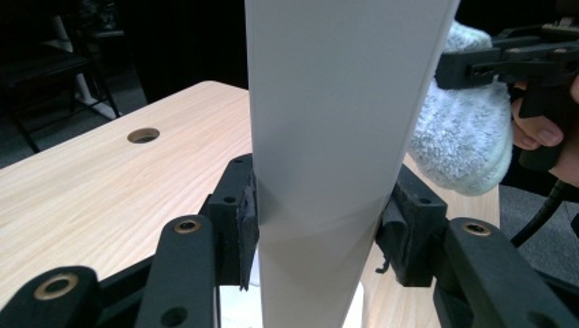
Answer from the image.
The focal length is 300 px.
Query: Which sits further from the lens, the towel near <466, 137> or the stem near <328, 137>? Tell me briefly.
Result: the towel
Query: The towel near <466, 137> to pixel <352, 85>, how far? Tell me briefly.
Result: Estimated: 163 mm.
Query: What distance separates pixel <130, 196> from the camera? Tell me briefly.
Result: Looks like 367 mm.
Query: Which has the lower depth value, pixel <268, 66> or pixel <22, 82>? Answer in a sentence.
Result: I'd say pixel <268, 66>.
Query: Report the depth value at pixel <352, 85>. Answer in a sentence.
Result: Pixel <352, 85> sits about 64 mm away.
